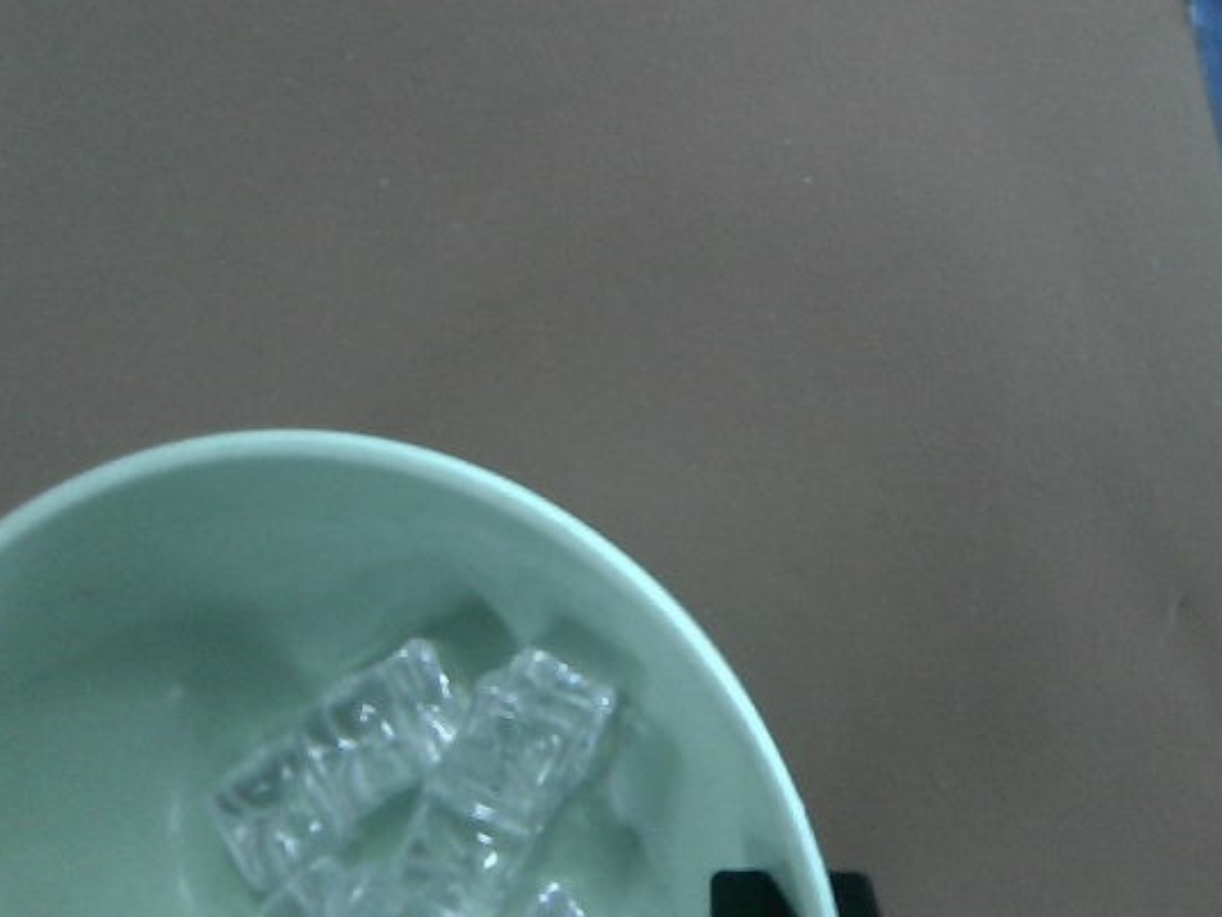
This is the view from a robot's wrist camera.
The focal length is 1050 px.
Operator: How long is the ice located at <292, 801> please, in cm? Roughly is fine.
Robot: 4 cm
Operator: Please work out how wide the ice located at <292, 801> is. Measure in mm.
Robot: 18 mm
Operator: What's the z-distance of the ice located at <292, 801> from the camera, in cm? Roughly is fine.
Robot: 16 cm
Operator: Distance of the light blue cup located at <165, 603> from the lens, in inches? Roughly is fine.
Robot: 6 in
